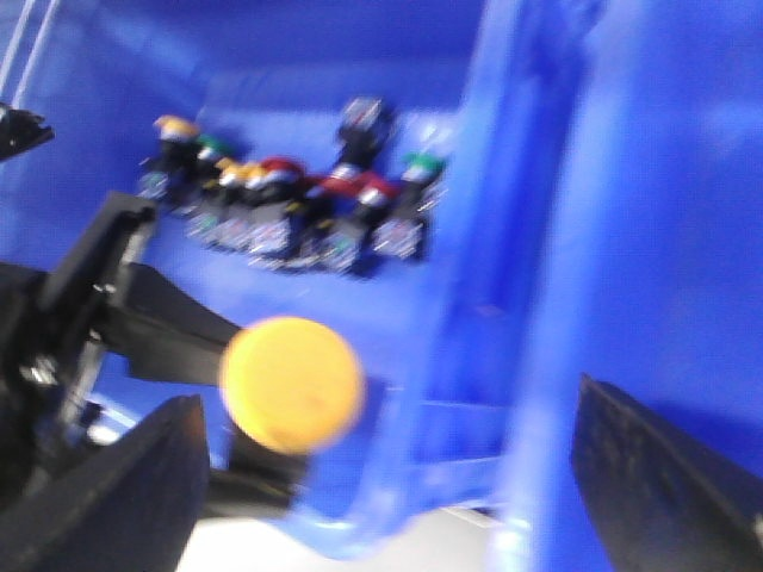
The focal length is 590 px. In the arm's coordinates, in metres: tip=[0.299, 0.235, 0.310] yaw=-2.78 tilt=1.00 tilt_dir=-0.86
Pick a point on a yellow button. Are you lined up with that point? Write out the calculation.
Yellow button: at (290, 372)
Where the gripper would land if it went straight down: (542, 513)
Gap right in the image ≈ -0.044 m
Gap up in the image ≈ 0.030 m
Image right, in the arm's axes = (cos(yaw), sin(yaw)) = (cos(-2.78), sin(-2.78)) = (-0.935, -0.354)
Image up, in the arm's axes = (-sin(yaw), cos(yaw)) = (0.354, -0.935)
Move = gap right × image right + gap up × image up = -0.044 × (-0.935, -0.354) + 0.030 × (0.354, -0.935) = (0.052, -0.012) m
New position = tip + move = (0.299, 0.235) + (0.052, -0.012) = (0.351, 0.223) m
Distance to move = √(0.052² + (-0.012)²) = 0.053 m
Lined up (within 0.02 m)? 0.053 ≥ 0.02, so no
